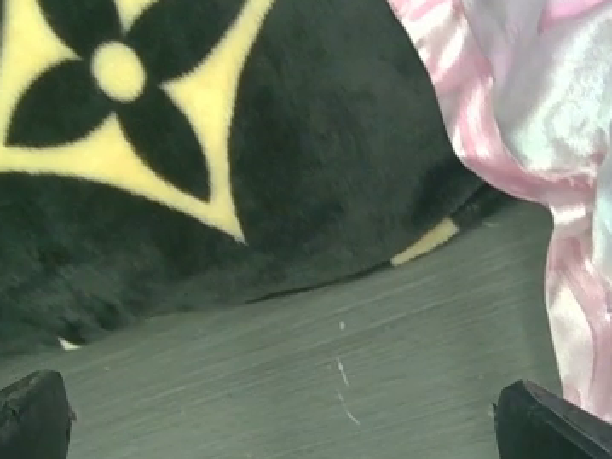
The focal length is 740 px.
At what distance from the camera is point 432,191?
0.349 m

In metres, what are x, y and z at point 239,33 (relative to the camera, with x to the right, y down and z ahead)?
(-0.026, -0.077, 0.300)

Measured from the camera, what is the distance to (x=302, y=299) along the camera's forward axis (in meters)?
0.420

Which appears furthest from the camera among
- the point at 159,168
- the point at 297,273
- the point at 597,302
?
the point at 297,273

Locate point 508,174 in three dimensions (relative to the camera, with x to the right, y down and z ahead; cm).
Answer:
(8.1, -2.1, 30.1)

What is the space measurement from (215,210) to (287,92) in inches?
2.29

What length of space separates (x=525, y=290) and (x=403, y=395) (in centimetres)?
8.2

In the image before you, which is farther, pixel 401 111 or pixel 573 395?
pixel 401 111

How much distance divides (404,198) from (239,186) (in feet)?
0.259

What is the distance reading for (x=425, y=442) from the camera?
1.211 feet

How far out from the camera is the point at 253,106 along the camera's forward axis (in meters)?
0.308

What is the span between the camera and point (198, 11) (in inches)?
11.57

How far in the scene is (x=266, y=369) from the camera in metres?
0.419

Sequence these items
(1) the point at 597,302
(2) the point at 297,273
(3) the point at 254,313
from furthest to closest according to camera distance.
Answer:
(3) the point at 254,313 > (2) the point at 297,273 > (1) the point at 597,302

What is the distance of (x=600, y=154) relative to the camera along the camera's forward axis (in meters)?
0.241

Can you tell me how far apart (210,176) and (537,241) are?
0.555 ft

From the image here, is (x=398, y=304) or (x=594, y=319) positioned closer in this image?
(x=594, y=319)

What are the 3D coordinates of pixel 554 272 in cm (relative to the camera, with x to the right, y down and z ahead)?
(9.4, 1.6, 27.9)

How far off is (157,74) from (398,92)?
4.09 inches

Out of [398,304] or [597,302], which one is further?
[398,304]

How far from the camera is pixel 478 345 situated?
371mm

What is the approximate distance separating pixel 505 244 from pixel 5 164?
0.240 meters

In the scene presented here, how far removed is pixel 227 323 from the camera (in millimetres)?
438
